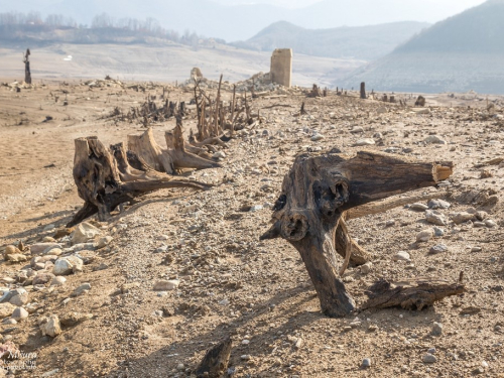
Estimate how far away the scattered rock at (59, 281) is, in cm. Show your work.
Opposite edges: (51, 280), (66, 280)
Real size ~ 13.8 cm
Apparent size = 66 - 51 = 15 px
Focal length ~ 570 px
Distance from the camera = focal length * real size / apparent size = 570 * 13.8 / 15 = 524.4 cm
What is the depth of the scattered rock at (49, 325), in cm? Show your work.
Opposite edges: (52, 314), (52, 337)
Real size ~ 16.8 cm
Apparent size = 337 - 314 = 23 px
Distance from the camera = focal length * real size / apparent size = 570 * 16.8 / 23 = 416.3 cm
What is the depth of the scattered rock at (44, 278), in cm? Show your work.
Opposite edges: (32, 279), (54, 277)
Real size ~ 20.3 cm
Apparent size = sqrt((54 - 32)**2 + (279 - 277)**2) = 22 px
Distance from the camera = focal length * real size / apparent size = 570 * 20.3 / 22 = 526.0 cm
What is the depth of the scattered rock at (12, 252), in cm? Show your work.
Opposite edges: (2, 255), (18, 248)
Real size ~ 19.2 cm
Apparent size = sqrt((18 - 2)**2 + (255 - 248)**2) = 17 px
Distance from the camera = focal length * real size / apparent size = 570 * 19.2 / 17 = 643.8 cm
